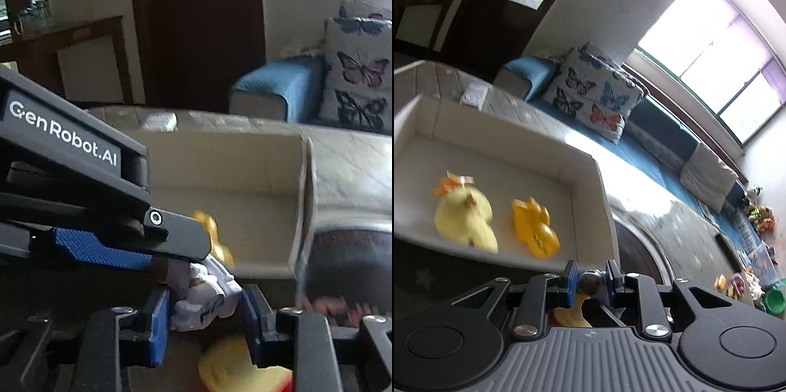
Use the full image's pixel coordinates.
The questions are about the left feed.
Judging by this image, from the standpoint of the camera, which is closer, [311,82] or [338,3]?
[311,82]

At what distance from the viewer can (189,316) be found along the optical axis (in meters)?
0.144

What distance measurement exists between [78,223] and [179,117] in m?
0.531

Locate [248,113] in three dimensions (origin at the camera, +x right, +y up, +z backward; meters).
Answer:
(0.175, 0.279, -1.273)

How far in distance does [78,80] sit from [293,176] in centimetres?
265.6

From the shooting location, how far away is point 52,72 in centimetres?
272.6

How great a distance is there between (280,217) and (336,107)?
123.6cm

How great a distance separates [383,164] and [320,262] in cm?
20.6

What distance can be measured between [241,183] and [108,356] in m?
0.327

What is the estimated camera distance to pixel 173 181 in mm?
411

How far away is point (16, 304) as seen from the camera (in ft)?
0.945

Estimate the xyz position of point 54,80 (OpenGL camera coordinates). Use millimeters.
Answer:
(-1104, 897, -2764)

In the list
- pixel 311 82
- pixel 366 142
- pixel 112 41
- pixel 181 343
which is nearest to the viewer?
pixel 181 343

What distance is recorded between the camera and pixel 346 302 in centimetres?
26.6

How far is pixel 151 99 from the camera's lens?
2507mm

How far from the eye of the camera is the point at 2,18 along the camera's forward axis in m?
3.670

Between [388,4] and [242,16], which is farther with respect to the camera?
[242,16]

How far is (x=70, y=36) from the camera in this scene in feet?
6.533

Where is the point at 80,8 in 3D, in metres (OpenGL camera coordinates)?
(-0.812, 1.310, -2.388)

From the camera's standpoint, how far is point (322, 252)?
318 mm

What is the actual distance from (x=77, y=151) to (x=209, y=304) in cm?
8.5

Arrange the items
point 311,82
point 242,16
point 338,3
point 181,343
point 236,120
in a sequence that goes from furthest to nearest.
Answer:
point 242,16
point 338,3
point 311,82
point 236,120
point 181,343

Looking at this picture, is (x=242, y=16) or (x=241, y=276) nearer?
(x=241, y=276)
